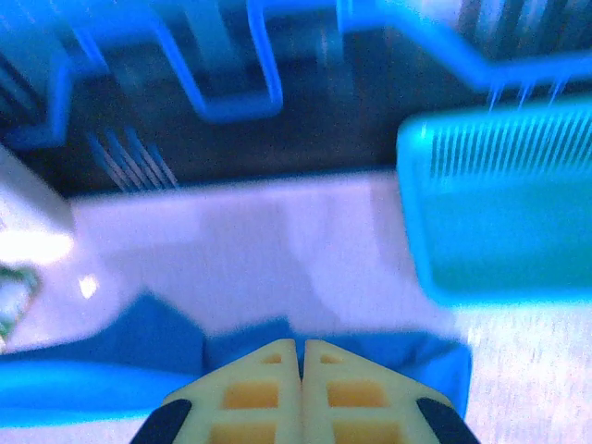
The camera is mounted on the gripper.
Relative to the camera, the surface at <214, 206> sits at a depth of 62.7 centimeters.
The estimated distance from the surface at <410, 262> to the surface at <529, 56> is 28.8 centimeters.
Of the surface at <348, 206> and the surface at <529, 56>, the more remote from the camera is the surface at <348, 206>.
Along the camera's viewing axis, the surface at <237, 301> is 52.2 centimeters out.
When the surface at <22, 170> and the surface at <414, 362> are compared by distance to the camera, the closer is the surface at <414, 362>.
